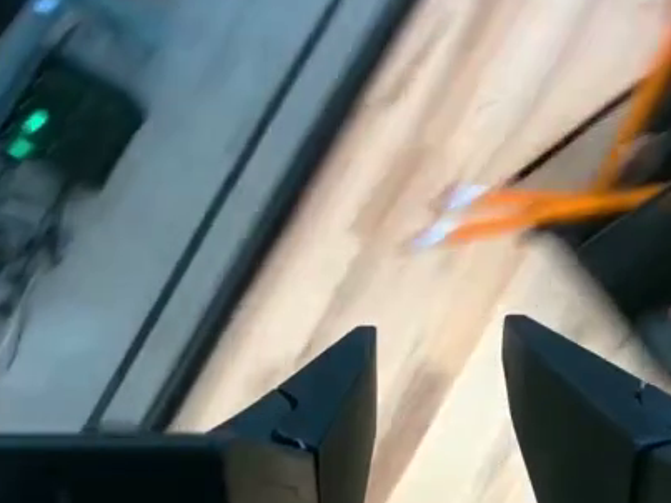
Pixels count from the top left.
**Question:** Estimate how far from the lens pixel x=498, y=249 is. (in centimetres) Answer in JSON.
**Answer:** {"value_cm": 36.4}

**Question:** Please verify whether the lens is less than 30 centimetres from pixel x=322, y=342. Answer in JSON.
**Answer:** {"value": false}

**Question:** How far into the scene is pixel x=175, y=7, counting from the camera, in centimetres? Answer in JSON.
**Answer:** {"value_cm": 295.8}

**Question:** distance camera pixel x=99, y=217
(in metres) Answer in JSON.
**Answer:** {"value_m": 2.631}

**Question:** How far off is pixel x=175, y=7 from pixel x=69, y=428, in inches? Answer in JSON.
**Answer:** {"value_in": 84.0}

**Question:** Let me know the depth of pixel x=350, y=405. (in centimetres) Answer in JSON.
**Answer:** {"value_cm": 7.1}

